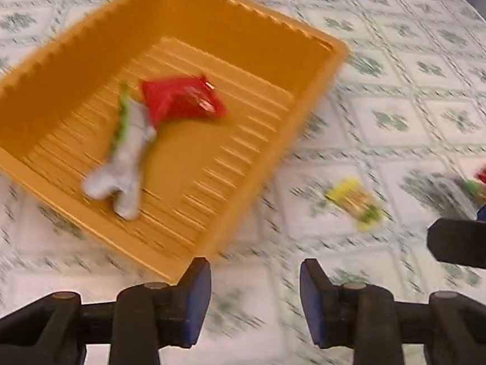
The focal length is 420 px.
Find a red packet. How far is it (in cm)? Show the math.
Position in the image: (185, 97)
Edges: (145, 104), (216, 94)
Apparent size = √((216 − 145)² + (104 − 94)²) = 72 px
Real size ≈ 6.2 cm
Depth = focal length × real size ÷ apparent size = 420 × 6.2 ÷ 72 = 36.2 cm
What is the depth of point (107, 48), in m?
0.36
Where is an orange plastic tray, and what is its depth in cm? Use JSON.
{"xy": [45, 125], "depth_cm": 31.8}
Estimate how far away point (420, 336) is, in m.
0.09
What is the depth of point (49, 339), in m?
0.07
